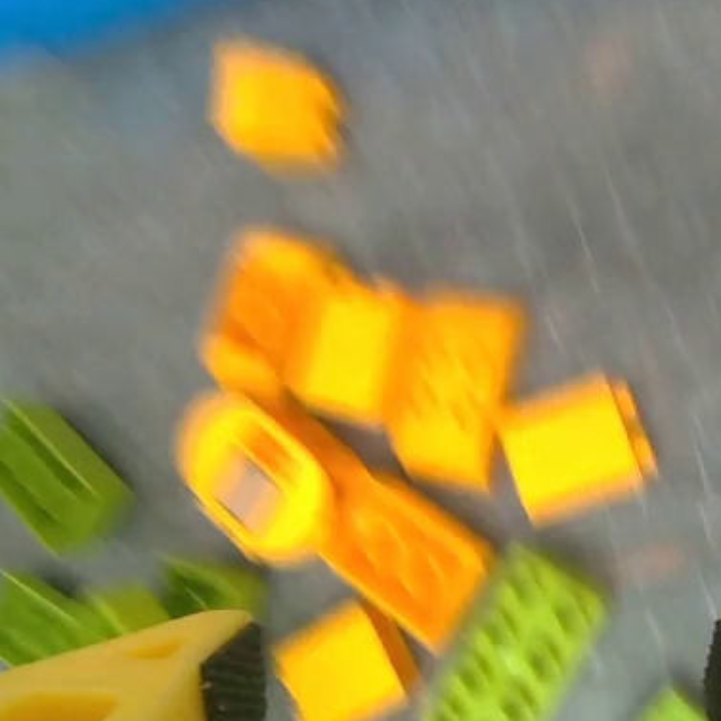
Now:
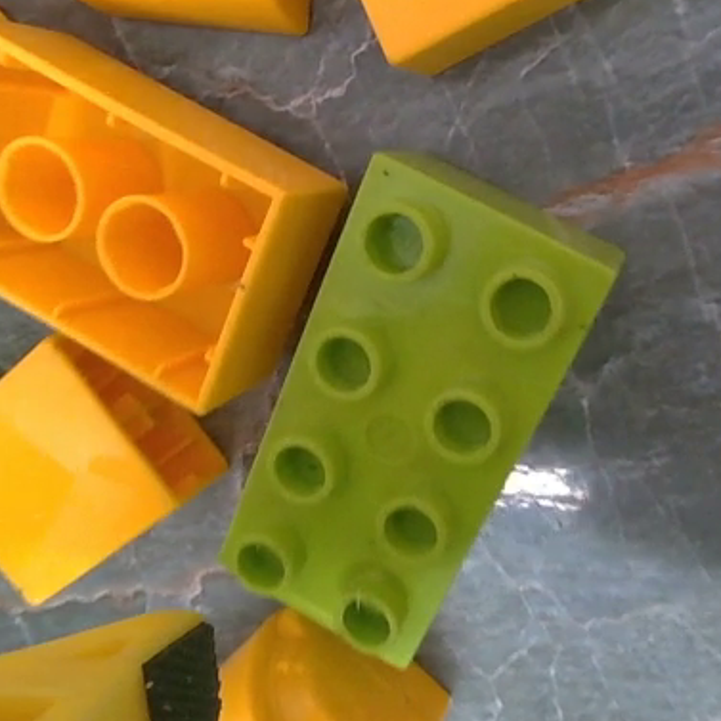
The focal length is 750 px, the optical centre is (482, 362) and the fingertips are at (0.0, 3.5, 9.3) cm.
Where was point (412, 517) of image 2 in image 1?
[516, 706]
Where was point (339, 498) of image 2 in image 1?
[484, 694]
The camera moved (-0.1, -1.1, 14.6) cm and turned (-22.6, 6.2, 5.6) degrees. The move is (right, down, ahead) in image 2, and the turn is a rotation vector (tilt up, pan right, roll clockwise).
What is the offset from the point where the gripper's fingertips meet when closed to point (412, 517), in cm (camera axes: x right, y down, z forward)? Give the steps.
Same point in image 1: (516, 706)
Lens distortion: small
With the camera's turn undone = (516, 706) rotated by (22.6, -6.2, -5.6) degrees = (451, 388)
Disparity in y = 388 - 517 = -129 px
Pixels from centre = 388 - 362 = 26 px
Depth = (focal length * move down - pixels from centre * move ahead) / disparity = (750 * (-1.1) - 26 * 14.6) / (-129) = (-825 - 379.6) / (-129) = -1204.6 / (-129) = 9.3 cm
Right of the camera = (x - centre x) * depth / focal length = (412 - 482) * 9.3 / 750 = -0.9 cm
Down from the camera = (y - centre y) * depth / focal length = (517 - 362) * 9.3 / 750 = 1.9 cm
Offset = (right, down, depth) - fingertips = (-0.9, 1.9, 9.3) - (0.0, 3.5, 9.3) = (-0.9, -1.6, 0.0) cm
If I closed now, would that point be between the fingertips? maybe
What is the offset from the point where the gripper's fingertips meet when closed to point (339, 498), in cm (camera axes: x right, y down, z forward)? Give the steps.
Same point in image 1: (484, 694)
Lens distortion: small
With the camera's turn undone = (484, 694) rotated by (22.6, -6.2, -5.6) degrees = (421, 382)
Disparity in y = 382 - 498 = -116 px
Pixels from centre = 382 - 362 = 20 px
Depth = (focal length * move down - pixels from centre * move ahead) / disparity = (750 * (-1.1) - 20 * 14.6) / (-116) = (-825 - 292) / (-116) = -1117 / (-116) = 9.6 cm
Right of the camera = (x - centre x) * depth / focal length = (339 - 482) * 9.6 / 750 = -1.8 cm
Down from the camera = (y - centre y) * depth / focal length = (498 - 362) * 9.6 / 750 = 1.7 cm
Offset = (right, down, depth) - fingertips = (-1.8, 1.7, 9.6) - (0.0, 3.5, 9.3) = (-1.8, -1.8, 0.3) cm
If I closed now, would that point be between the fingertips? maybe
